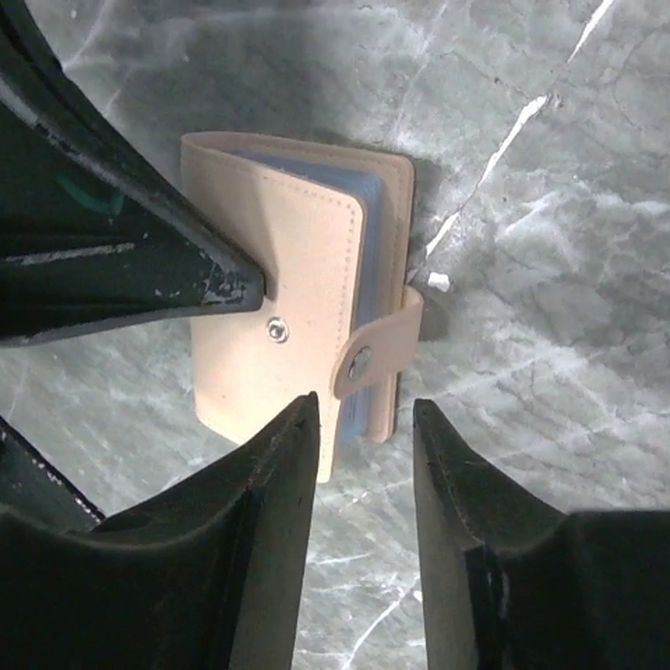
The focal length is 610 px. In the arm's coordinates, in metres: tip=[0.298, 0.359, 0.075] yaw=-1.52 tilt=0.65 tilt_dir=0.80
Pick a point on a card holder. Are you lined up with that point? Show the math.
Card holder: at (278, 191)
Going straight down, the gripper lands at: (454, 323)
Gap right in the picture ≈ -0.046 m
Gap up in the picture ≈ 0.043 m
Picture right, in the arm's axes = (cos(yaw), sin(yaw)) = (cos(-1.52), sin(-1.52)) = (0.051, -0.999)
Picture up, in the arm's axes = (-sin(yaw), cos(yaw)) = (0.999, 0.051)
Move = gap right * picture right + gap up * picture up = -0.046 * (0.051, -0.999) + 0.043 * (0.999, 0.051) = (0.041, 0.048) m
Goal = tip + move = (0.298, 0.359) + (0.041, 0.048) = (0.339, 0.407) m
Distance to move = sqrt(0.041^2 + 0.048^2) = 0.063 m
Lined up (within 0.02 m)? 0.063 >= 0.02, so no
